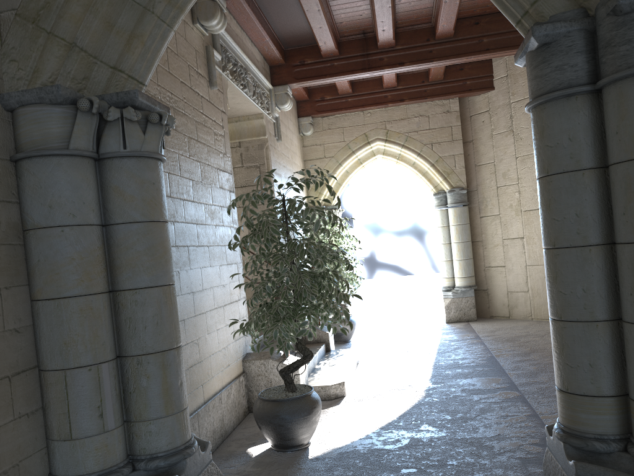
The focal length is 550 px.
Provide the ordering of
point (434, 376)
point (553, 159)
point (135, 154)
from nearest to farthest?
point (553, 159), point (135, 154), point (434, 376)

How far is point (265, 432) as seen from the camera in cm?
312

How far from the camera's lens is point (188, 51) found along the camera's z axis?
3.53 m

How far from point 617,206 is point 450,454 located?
1.72 metres

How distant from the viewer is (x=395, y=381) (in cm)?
449

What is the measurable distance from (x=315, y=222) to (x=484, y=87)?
4988 millimetres

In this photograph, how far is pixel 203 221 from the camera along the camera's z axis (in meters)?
3.50

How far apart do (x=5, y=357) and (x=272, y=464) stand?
166 cm

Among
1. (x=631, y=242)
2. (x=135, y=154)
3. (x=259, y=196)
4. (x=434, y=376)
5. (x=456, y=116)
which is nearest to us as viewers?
(x=631, y=242)

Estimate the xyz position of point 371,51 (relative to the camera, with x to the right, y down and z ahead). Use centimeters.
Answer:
(57, -222, 573)

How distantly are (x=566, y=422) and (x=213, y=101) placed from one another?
3148mm

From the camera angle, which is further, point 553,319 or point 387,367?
point 387,367

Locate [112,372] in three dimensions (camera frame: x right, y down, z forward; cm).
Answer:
(-70, 37, 188)

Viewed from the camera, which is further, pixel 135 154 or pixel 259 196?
pixel 259 196

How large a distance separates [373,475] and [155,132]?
1.88 meters

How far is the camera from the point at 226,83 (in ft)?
14.1

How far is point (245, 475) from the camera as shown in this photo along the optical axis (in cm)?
286

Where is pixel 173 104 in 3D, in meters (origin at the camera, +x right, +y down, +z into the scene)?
(-0.84, -0.93, 3.20)

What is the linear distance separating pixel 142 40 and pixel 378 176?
7.53 meters

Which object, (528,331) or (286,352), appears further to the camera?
(528,331)

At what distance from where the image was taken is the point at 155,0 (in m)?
1.88

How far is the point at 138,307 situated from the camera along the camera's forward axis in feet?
6.29

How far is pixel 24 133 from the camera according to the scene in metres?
1.78
